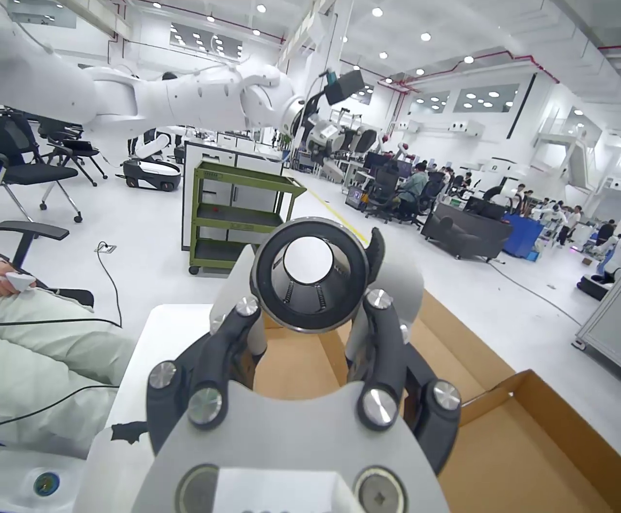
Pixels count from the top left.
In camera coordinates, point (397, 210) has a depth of 13.7 ft.
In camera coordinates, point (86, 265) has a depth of 5.0 ft.
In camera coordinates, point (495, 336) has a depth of 5.9 ft.
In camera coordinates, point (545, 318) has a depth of 7.1 ft.
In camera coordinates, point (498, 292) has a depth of 8.1 ft.
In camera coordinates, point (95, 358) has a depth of 1.9 ft.
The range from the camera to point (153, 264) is 5.6 ft.
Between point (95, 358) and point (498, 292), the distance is 11.0 ft.
